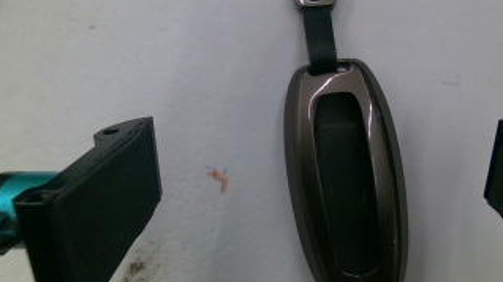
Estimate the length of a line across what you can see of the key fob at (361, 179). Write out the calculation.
Actual size ≈ 4.1 cm
Endpoints: (289, 189), (402, 175)
Size in the image = sqrt((402 - 289)^2 + (189 - 175)^2) = 114 px
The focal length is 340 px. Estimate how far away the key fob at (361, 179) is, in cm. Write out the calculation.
Depth = focal length * actual size / size in the image = 340 * 4.1 / 114 = 12.2 cm
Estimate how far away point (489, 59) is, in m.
0.140
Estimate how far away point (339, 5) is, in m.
0.150
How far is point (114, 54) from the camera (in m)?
0.157
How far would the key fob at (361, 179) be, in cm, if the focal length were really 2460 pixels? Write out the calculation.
Depth = focal length * actual size / size in the image = 2460 * 4.1 / 114 = 88.5 cm
